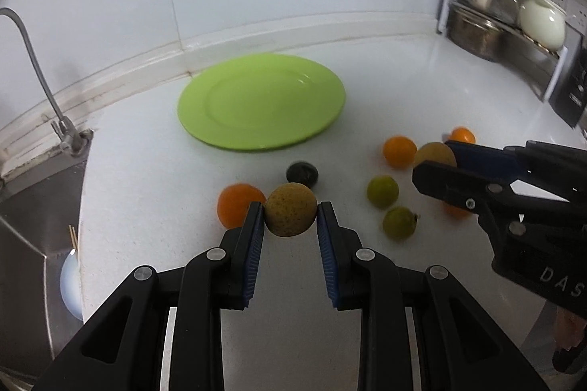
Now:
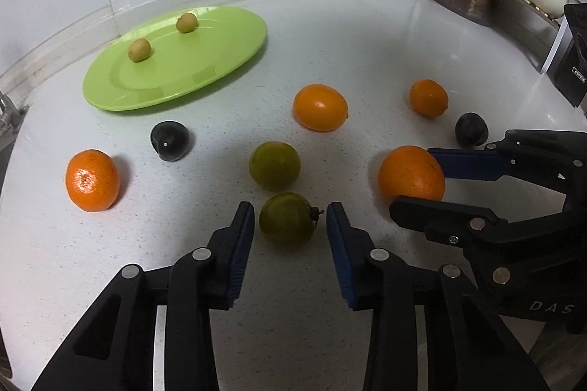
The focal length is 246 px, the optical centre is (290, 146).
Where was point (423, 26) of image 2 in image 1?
[447, 72]
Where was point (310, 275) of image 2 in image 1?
[410, 256]
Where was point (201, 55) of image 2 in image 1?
[289, 102]
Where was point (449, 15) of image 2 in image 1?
[465, 56]
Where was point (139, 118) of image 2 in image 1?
[254, 155]
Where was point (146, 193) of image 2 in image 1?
hidden
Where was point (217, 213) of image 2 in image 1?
[346, 224]
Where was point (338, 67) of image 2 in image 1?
[397, 117]
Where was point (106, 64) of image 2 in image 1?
[195, 102]
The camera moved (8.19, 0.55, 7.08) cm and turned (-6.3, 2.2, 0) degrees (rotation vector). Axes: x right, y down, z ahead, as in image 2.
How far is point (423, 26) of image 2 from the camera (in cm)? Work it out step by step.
In image 1: (447, 72)
Lens distortion: too large to triangulate
Depth ≈ 33.3 cm
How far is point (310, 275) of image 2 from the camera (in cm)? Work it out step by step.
In image 1: (410, 256)
Lens distortion: too large to triangulate
Depth ≈ 11.2 cm
